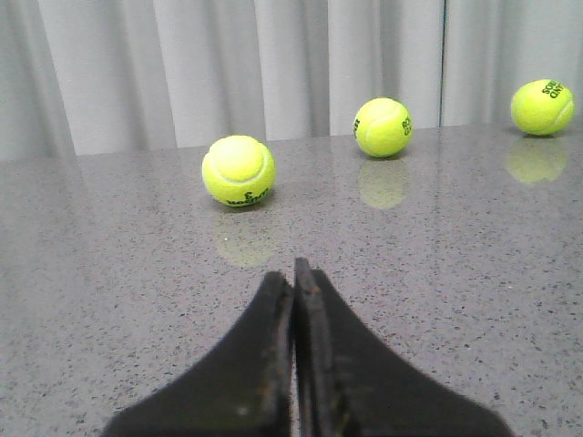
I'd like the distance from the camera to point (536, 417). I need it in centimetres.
Roughly 18.3 centimetres.
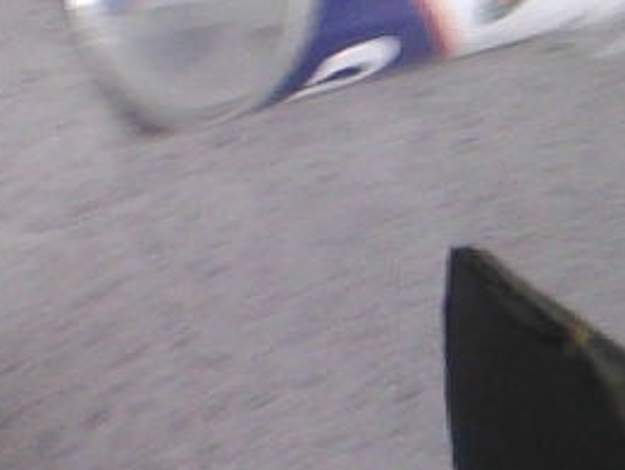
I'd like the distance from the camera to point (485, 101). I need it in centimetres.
Roughly 39.5 centimetres.
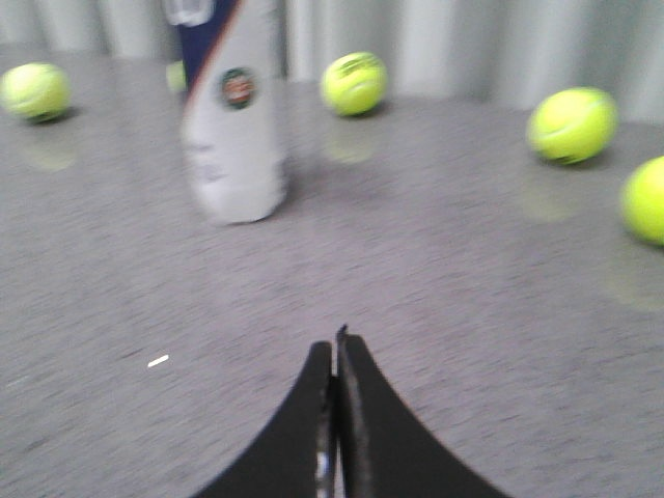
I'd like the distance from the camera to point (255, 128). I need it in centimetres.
Roughly 38.5 centimetres.
